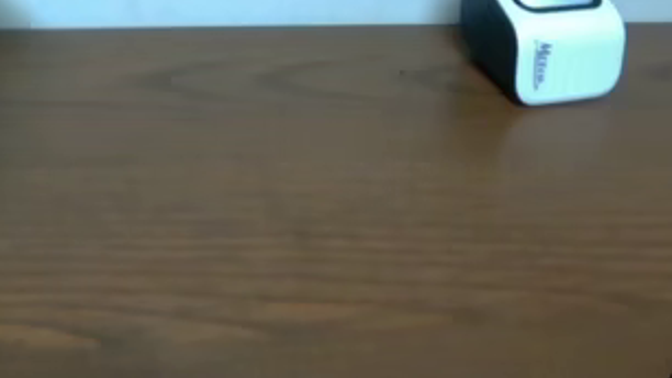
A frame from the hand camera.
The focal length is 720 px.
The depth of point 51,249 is 14.5 inches.
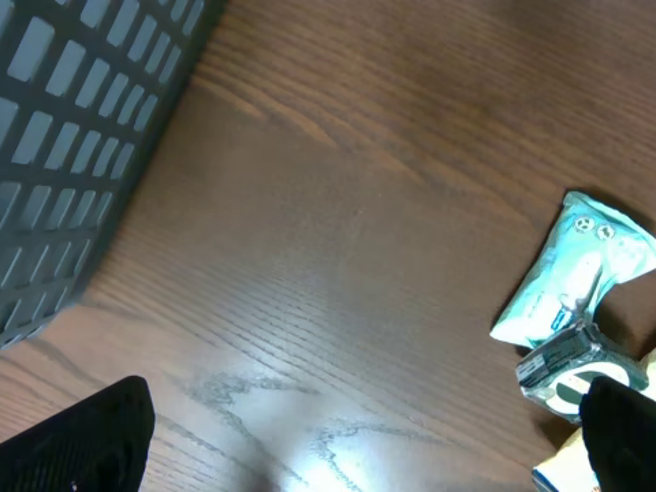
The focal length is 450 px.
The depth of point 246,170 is 13.6 inches.
